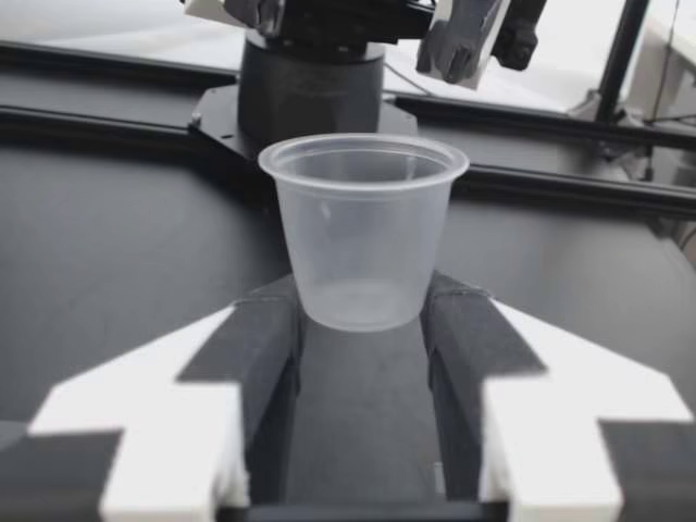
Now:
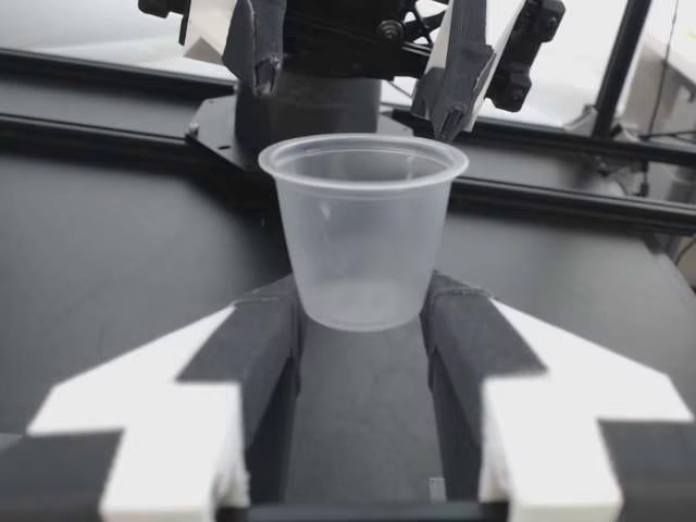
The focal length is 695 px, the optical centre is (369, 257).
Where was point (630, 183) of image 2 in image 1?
[634, 168]
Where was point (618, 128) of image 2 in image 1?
[622, 113]
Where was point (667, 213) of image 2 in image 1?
[672, 198]
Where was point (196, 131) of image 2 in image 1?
[199, 120]
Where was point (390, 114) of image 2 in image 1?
[393, 102]
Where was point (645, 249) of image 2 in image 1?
[650, 234]
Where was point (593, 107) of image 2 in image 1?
[596, 92]
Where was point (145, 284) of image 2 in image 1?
[149, 273]
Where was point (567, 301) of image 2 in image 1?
[571, 286]
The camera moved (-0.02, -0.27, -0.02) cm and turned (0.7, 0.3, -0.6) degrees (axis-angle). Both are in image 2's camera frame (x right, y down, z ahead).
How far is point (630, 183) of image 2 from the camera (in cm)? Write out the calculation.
Match in image 1: (634, 168)
Lens distortion: small
Corrected for the turn = (634, 168) rotated by (-0.7, -0.3, 0.6) degrees = (630, 180)
Disparity in y = 180 - 183 = -3 px, too small to triangulate
Estimated depth ≈ 75.3 cm
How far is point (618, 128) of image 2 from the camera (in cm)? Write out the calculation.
Match in image 1: (622, 113)
Lens distortion: small
Corrected for the turn = (622, 113) rotated by (-0.7, -0.3, 0.6) degrees = (619, 125)
Disparity in y = 125 - 128 = -3 px, too small to triangulate
Estimated depth ≈ 76.2 cm
